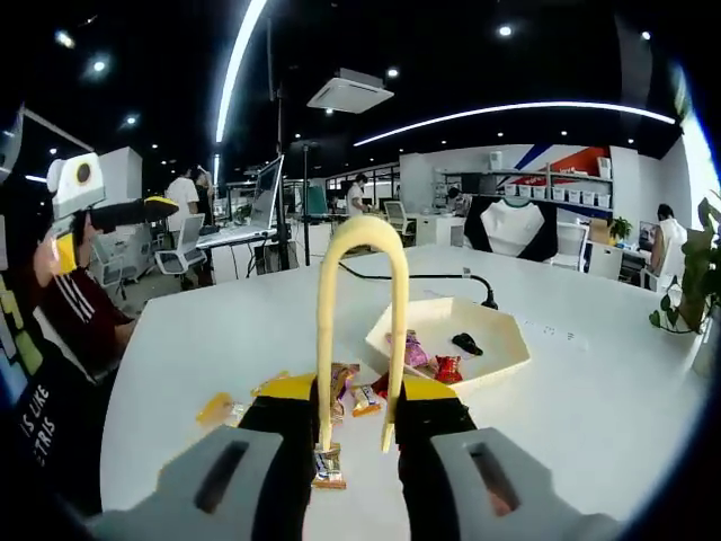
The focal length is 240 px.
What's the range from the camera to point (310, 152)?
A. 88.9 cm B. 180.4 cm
B
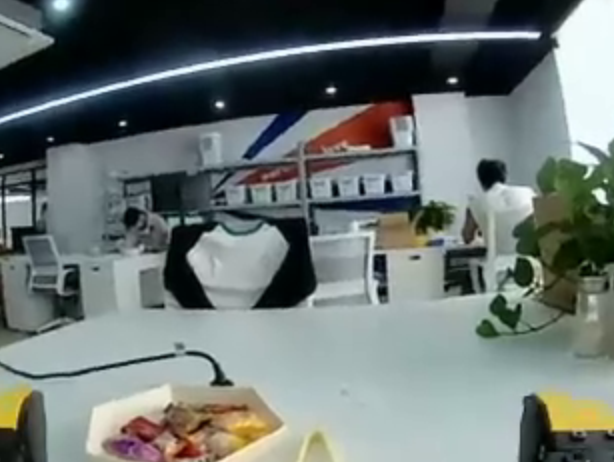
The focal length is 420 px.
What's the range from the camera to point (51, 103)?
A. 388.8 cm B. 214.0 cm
A
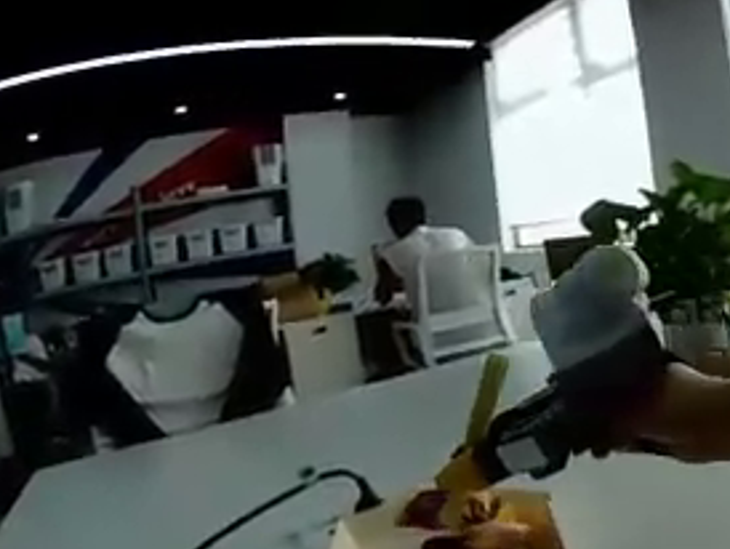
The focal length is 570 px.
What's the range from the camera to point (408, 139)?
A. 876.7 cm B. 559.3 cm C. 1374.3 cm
B
